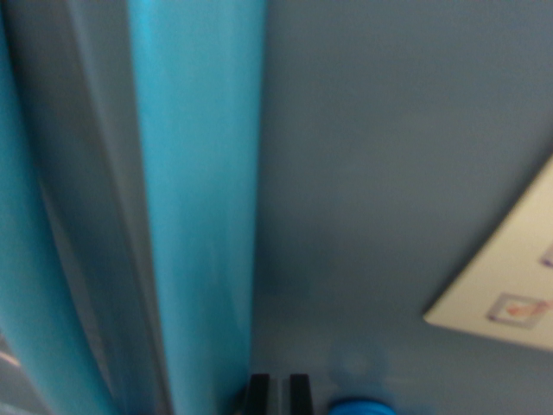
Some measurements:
Comparing the fridge door at [389, 173] with the spot at pixel [333, 310], the nearer to the camera is the fridge door at [389, 173].
Looking through the camera, the spot at pixel [398, 77] is about 11.9 cm away.
From where the picture was taken, the spot at pixel [364, 187] is about 13.9 cm away.
